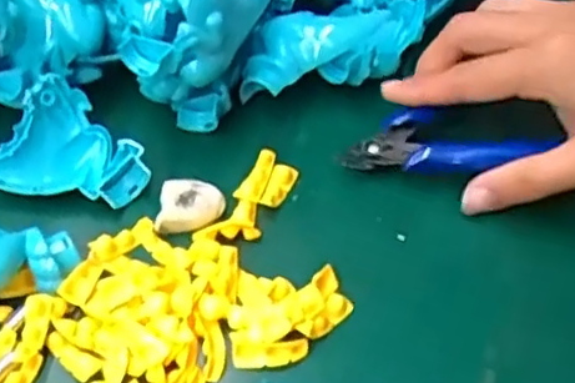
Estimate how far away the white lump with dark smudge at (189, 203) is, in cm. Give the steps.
Edge pixels: (160, 207), (225, 207)
True size ≈ 2.9 cm
Apparent size = 225 − 160 = 65 px
Focal length ≈ 770 px
Distance from the camera = focal length × true size / apparent size = 770 × 2.9 / 65 = 34.4 cm
